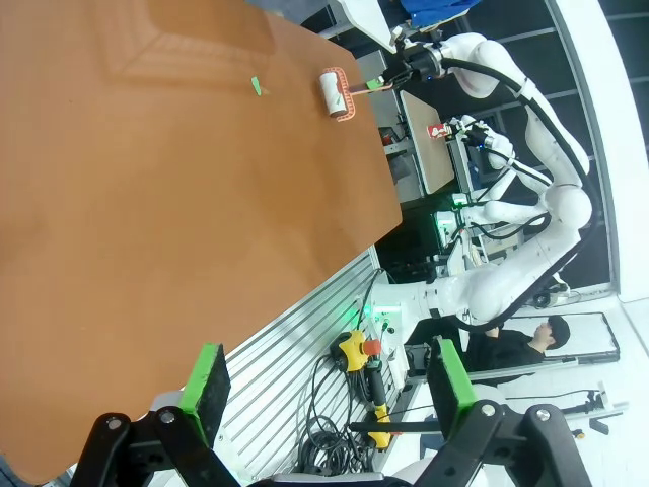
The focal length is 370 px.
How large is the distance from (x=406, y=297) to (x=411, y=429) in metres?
0.41

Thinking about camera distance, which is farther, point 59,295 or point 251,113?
point 251,113

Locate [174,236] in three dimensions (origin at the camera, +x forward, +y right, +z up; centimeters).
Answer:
(41.1, -17.6, 1.4)

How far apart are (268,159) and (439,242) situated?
5.232ft

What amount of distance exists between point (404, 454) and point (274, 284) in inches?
29.16

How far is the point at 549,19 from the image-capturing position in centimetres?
237.0

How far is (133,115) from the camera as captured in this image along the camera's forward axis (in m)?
0.37

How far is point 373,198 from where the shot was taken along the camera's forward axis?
3.307 feet

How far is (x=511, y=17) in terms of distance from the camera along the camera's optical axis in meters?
2.51

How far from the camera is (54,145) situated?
11.07 inches

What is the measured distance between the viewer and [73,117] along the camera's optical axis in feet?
0.99

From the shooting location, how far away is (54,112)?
28.1cm

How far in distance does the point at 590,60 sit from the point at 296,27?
2.98 metres

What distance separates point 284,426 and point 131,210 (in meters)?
0.49

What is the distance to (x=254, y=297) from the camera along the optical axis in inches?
20.30

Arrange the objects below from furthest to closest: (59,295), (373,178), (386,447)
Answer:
(373,178), (386,447), (59,295)

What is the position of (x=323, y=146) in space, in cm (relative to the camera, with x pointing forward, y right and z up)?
(79.9, -0.1, 22.8)

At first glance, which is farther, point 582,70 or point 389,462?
point 582,70

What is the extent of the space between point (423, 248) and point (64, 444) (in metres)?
2.02

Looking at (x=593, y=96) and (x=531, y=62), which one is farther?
(x=531, y=62)

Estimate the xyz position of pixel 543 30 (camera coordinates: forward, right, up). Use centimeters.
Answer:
(244.1, 194.4, 193.7)

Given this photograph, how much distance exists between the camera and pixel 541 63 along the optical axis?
2576 millimetres

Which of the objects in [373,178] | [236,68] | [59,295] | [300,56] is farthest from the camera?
[373,178]
